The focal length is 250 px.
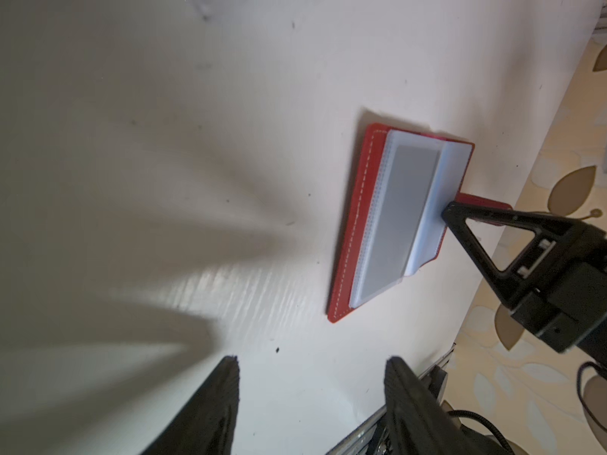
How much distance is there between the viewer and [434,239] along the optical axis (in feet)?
0.70

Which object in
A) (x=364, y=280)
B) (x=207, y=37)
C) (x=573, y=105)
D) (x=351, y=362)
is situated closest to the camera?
(x=207, y=37)

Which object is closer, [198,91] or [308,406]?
[198,91]

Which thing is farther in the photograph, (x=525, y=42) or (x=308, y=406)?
(x=525, y=42)

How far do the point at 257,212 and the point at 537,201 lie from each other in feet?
2.34

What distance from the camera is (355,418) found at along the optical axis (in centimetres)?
25.6

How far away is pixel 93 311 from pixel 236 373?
1.91 inches

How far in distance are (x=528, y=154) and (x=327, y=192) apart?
1.666 ft

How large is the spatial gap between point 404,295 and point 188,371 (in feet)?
0.63

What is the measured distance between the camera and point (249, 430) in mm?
138

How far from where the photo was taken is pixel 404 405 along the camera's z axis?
0.07m

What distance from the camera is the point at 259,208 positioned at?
0.09 m

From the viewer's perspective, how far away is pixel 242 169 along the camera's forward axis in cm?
8.3

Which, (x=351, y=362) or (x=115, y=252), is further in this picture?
(x=351, y=362)

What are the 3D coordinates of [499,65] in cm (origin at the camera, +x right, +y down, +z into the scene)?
(15.7, -12.1, 19.6)

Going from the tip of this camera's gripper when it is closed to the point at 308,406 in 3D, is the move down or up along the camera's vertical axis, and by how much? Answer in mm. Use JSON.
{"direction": "down", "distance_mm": 65}

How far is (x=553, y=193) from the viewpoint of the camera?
533 mm

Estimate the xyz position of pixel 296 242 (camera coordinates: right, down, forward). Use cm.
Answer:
(-0.3, 0.6, 11.1)

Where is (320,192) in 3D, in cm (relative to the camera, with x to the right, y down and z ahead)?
(0.8, -1.4, 11.0)

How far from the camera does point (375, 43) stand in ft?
0.33

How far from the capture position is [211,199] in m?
0.08

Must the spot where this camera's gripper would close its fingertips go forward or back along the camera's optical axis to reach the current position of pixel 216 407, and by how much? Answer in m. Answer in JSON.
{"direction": "back", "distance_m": 0.021}

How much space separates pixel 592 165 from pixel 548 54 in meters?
0.37

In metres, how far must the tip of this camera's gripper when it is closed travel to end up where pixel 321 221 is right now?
0.06

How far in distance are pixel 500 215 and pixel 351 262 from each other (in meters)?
0.14

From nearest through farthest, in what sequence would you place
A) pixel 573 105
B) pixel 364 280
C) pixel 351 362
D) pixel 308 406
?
pixel 364 280 → pixel 308 406 → pixel 351 362 → pixel 573 105

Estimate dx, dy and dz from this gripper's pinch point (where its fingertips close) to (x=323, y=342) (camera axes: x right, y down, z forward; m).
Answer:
(0.009, 0.017, 0.063)
